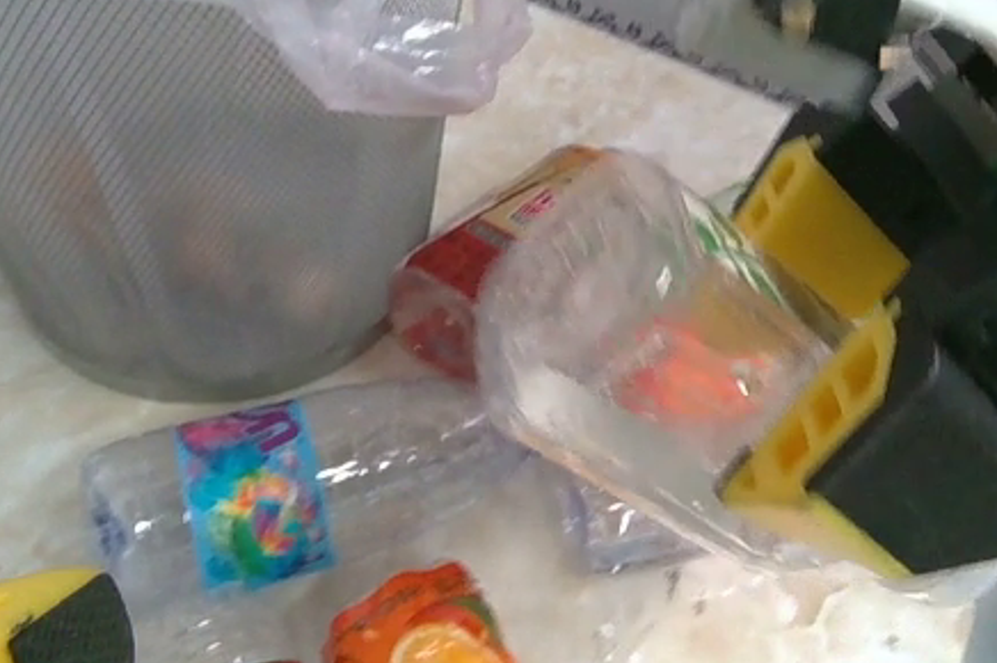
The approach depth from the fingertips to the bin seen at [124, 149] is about 23cm.
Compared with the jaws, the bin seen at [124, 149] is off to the left.
